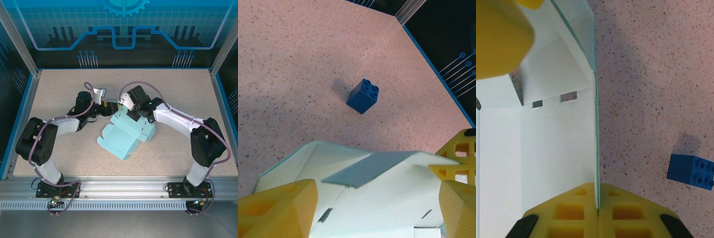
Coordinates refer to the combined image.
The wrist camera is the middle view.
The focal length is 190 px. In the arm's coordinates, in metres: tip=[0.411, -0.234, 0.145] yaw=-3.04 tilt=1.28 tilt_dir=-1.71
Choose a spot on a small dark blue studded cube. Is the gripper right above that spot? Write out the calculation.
Small dark blue studded cube: pixel (363, 95)
Where the gripper would land: (286, 232)
Offset right in the image ~ 0.044 m
Offset up in the image ~ 0.179 m
Image right, in the arm's axes = (cos(yaw), sin(yaw)) = (cos(-3.04), sin(-3.04)) = (-0.995, -0.101)
Image up, in the arm's axes = (-sin(yaw), cos(yaw)) = (0.101, -0.995)
Move = offset right * image right + offset up * image up = 0.044 * (-0.995, -0.101) + 0.179 * (0.101, -0.995) = (-0.026, -0.183) m
New position = tip + move = (0.411, -0.234) + (-0.026, -0.183) = (0.385, -0.417) m
Distance to move = sqrt((-0.026)**2 + (-0.183)**2) = 0.185 m
Lined up (within 0.02 m)? 0.185 >= 0.02, so no
